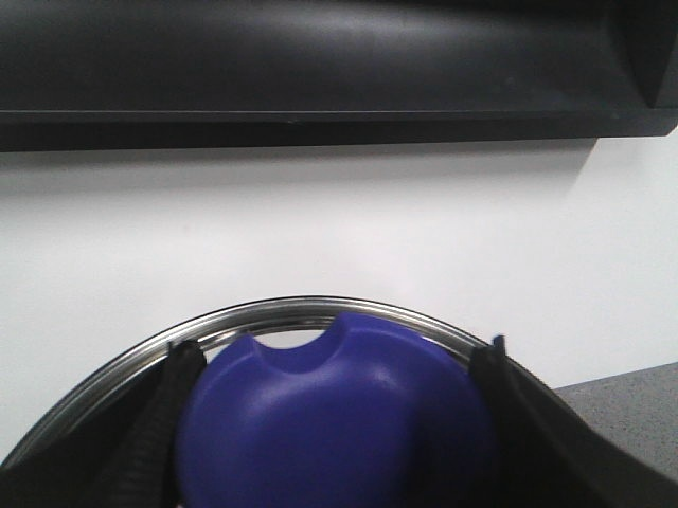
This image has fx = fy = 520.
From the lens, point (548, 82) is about 15.4 inches away.
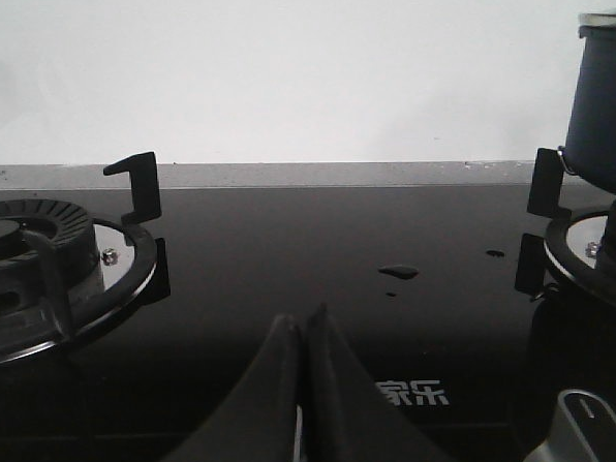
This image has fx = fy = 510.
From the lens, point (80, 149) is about 21.3 inches away.
